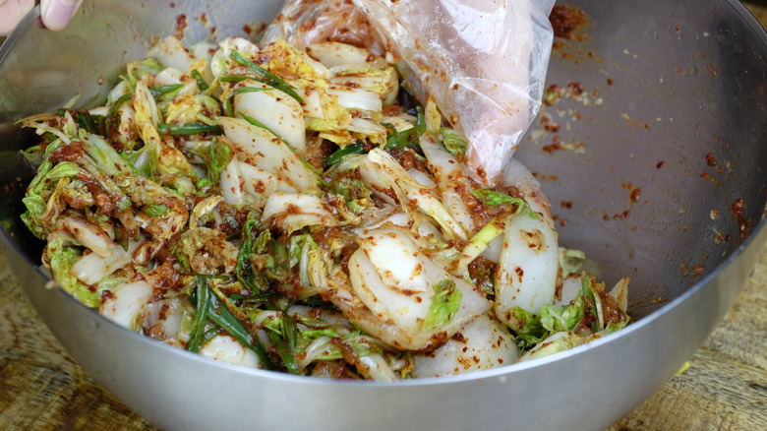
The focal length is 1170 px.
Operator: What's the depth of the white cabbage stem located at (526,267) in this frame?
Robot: 521 mm.
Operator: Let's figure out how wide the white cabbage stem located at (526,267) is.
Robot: 26 mm.
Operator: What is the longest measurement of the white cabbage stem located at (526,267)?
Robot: 50 mm.
